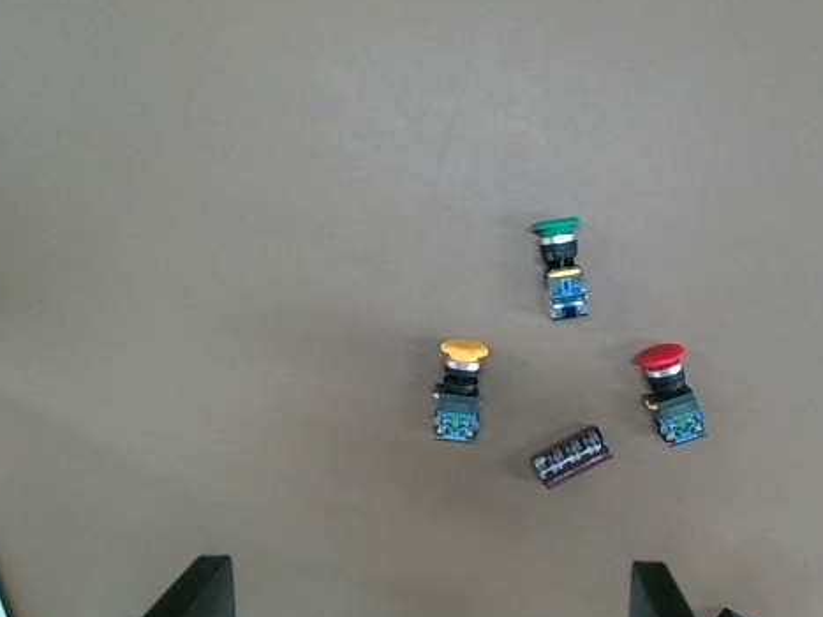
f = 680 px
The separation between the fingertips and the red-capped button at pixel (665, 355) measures 419 mm.
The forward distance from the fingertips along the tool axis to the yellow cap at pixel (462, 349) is 382 mm.
